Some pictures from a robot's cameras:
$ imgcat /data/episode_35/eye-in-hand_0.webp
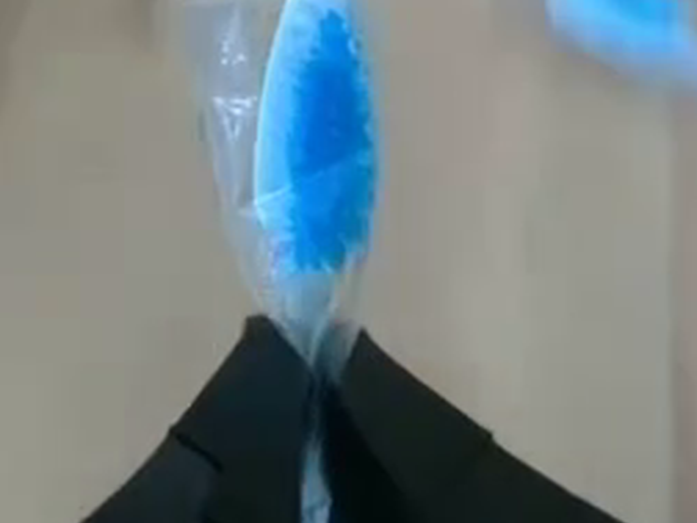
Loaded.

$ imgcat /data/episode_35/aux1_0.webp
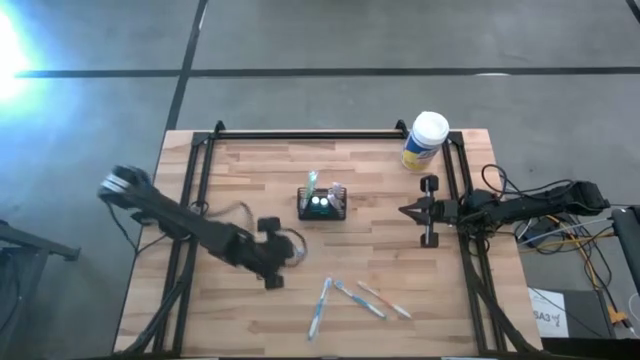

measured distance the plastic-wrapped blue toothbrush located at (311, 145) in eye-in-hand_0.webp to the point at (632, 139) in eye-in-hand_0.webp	151 millimetres
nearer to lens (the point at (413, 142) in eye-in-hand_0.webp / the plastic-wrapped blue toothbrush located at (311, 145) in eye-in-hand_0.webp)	the plastic-wrapped blue toothbrush located at (311, 145) in eye-in-hand_0.webp
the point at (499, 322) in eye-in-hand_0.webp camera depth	223 millimetres
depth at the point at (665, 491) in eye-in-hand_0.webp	214 millimetres
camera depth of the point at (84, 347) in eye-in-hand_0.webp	221 millimetres
